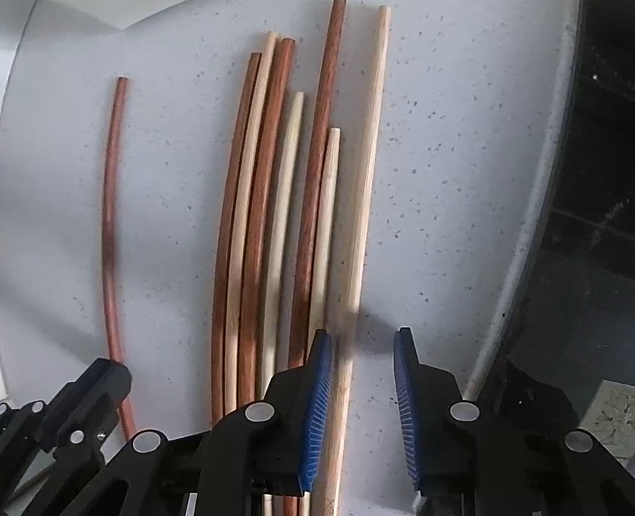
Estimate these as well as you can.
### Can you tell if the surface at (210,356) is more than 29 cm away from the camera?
nope

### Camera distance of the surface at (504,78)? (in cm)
About 9.6 cm from the camera.

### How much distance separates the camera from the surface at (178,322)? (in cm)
It's about 14.7 cm away.

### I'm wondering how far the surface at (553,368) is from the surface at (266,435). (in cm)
It's about 9.4 cm.

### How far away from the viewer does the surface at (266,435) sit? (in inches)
Depth: 2.9 in.

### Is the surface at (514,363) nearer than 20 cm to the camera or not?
yep

